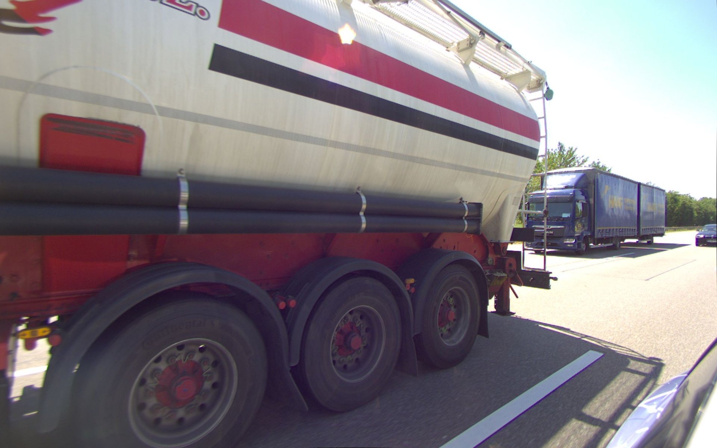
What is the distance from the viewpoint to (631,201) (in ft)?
69.9

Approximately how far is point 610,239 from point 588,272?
1222 centimetres

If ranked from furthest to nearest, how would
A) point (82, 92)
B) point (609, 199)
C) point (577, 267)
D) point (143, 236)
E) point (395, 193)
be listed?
point (609, 199)
point (577, 267)
point (395, 193)
point (143, 236)
point (82, 92)

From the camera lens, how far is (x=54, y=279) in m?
2.02

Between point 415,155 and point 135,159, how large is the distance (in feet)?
7.21

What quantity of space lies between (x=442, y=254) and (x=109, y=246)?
308 cm

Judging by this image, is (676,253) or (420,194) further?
(676,253)

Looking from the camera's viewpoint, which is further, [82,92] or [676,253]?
[676,253]

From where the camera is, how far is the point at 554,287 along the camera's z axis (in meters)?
8.16

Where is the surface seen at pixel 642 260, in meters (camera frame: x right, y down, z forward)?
(10.85, 1.45, 13.93)

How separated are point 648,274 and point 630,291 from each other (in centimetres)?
335

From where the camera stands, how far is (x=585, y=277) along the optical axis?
952cm

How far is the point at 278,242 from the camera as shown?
10.1 ft

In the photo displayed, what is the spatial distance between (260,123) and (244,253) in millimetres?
981

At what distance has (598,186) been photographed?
17.8 metres

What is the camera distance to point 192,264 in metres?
2.57

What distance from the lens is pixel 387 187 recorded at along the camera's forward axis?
3.50 metres

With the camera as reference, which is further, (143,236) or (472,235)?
(472,235)

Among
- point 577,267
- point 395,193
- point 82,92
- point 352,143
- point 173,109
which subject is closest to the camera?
point 82,92

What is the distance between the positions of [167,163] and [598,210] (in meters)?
20.2

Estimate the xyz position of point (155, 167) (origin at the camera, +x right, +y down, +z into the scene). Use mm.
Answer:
(-1191, -303, 2225)

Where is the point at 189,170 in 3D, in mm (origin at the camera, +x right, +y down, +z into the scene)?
(-1034, -300, 2338)

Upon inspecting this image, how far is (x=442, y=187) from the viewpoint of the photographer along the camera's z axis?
3.99 metres
